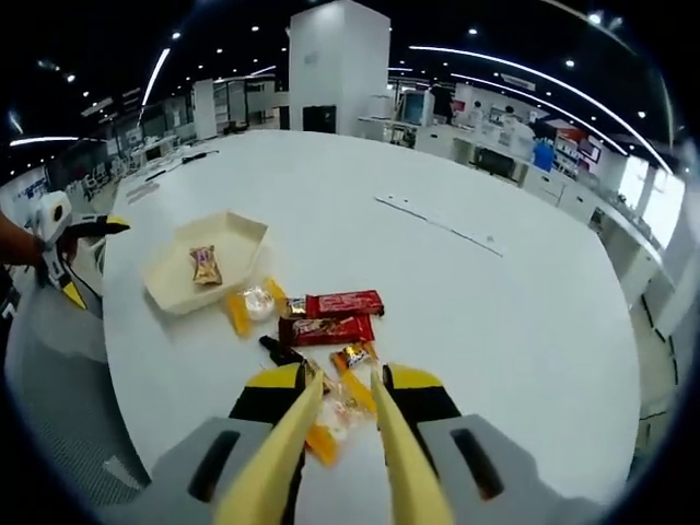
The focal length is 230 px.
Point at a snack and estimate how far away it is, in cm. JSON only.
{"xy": [298, 333], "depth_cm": 22.2}
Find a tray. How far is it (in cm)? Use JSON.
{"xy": [236, 235], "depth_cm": 36.1}
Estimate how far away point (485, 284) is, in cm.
29.6
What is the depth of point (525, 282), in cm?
29.9
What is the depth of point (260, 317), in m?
0.237
